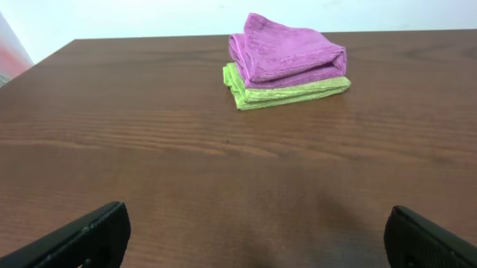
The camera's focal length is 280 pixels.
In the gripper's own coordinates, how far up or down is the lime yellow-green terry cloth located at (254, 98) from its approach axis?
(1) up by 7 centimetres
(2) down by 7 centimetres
2
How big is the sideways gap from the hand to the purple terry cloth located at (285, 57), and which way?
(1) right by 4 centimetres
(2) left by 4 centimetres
1
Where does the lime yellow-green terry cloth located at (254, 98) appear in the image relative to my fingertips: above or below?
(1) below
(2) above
2
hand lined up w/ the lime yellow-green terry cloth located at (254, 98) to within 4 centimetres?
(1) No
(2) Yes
1
